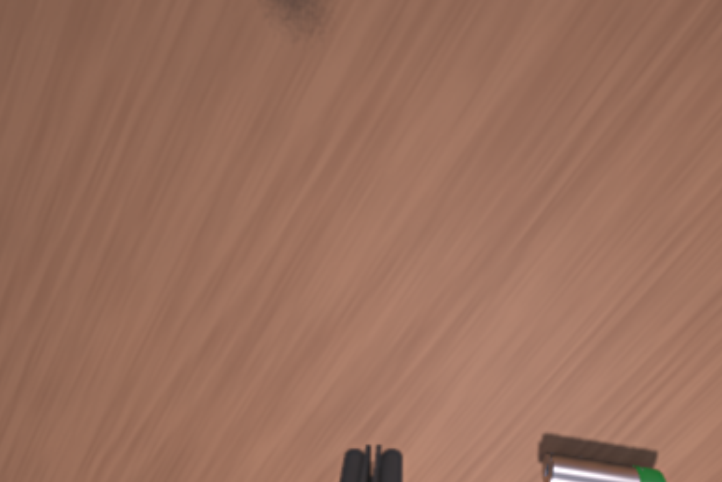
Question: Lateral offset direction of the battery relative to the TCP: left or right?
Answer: right

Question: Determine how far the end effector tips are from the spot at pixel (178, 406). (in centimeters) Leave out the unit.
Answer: 14.8

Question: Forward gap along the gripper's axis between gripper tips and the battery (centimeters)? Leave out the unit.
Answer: 7.7

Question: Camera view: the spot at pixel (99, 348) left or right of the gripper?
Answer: left

